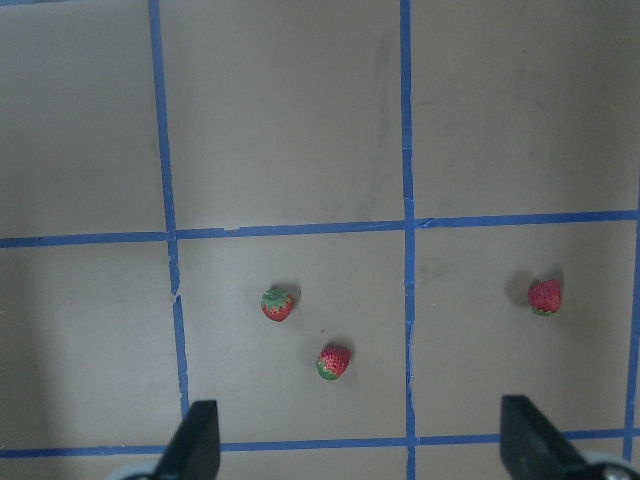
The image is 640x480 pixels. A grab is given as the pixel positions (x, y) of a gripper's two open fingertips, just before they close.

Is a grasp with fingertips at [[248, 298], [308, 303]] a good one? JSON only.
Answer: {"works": true}

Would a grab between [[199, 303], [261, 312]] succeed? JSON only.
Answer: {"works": false, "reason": "finger_hits_object"}

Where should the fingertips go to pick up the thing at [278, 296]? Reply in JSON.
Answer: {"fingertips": [[253, 293], [301, 310]]}

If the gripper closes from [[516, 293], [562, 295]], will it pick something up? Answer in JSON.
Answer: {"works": true}

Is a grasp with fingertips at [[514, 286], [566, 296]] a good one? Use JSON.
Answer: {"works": true}

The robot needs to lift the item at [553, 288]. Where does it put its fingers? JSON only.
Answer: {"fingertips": [[507, 298], [571, 292]]}

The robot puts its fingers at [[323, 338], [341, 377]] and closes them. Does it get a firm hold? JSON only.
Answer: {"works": true}

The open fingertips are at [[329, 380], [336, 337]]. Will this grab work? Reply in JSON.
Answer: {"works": true}

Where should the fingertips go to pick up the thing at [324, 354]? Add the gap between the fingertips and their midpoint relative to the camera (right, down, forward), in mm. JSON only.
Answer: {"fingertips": [[328, 384], [337, 334]], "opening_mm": 57, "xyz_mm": [12, 124, 488]}

